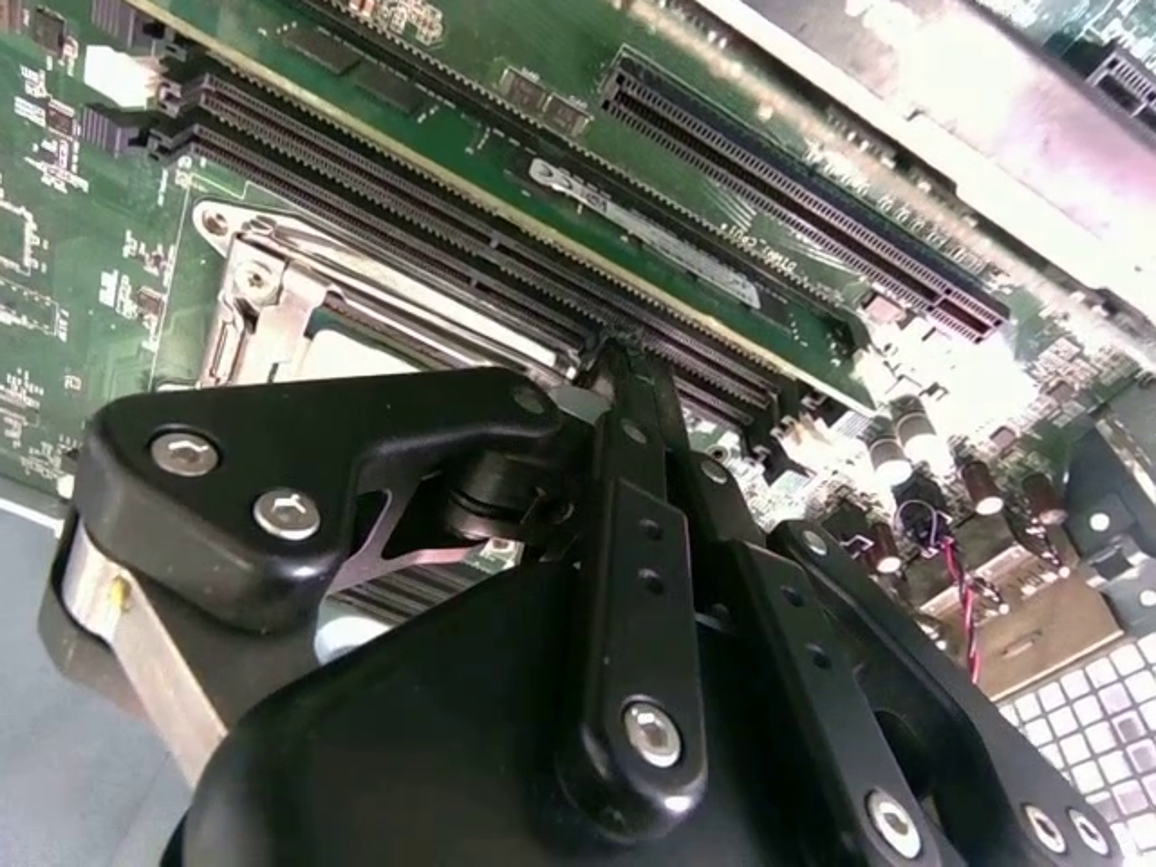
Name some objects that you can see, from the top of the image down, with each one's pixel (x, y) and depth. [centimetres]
- green motherboard: [109, 288], 16.6 cm
- white grid panel: [1095, 723], 15.4 cm

